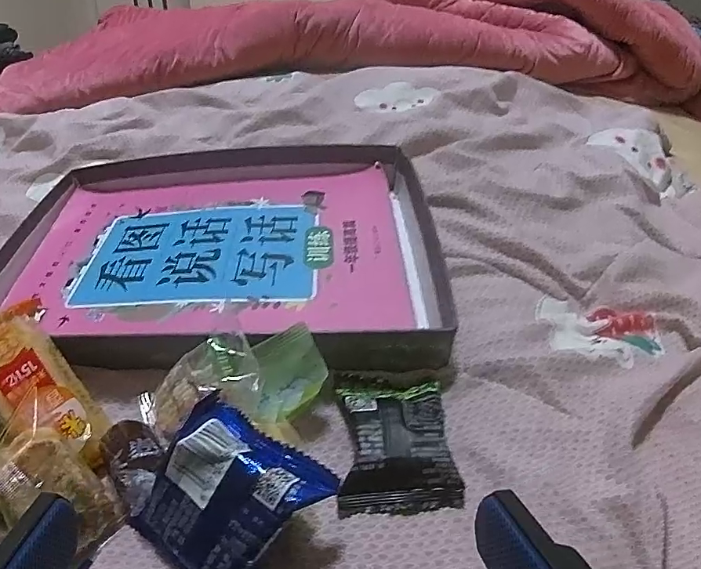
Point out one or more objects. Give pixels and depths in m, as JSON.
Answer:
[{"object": "pink book", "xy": [206, 271], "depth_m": 0.303}, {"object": "shallow tray", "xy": [430, 247], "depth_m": 0.296}, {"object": "black packet", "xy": [397, 443], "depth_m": 0.187}, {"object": "blue packet", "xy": [230, 499], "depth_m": 0.146}, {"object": "bedspread", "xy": [637, 436], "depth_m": 0.199}]

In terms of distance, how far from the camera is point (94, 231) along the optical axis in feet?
1.150

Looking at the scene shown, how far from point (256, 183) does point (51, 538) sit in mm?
352

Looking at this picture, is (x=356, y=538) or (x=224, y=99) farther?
(x=224, y=99)

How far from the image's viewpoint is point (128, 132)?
1.537 ft

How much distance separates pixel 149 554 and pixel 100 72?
2.481 ft

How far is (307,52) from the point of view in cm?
74.6

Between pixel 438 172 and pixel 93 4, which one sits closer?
pixel 438 172

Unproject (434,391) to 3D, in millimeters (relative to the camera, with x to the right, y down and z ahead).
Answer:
(40, 49, 220)

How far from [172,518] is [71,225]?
0.299m

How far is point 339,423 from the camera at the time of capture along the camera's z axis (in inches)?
8.58

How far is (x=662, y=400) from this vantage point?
0.217 m

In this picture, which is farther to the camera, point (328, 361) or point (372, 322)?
point (372, 322)

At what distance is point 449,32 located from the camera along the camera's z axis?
73.2 centimetres

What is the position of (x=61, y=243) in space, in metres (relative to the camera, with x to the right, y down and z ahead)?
(-0.229, -0.040, 0.337)

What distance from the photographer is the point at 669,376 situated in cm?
23.0

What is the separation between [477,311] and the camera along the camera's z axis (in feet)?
0.912

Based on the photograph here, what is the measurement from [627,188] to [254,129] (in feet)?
1.178
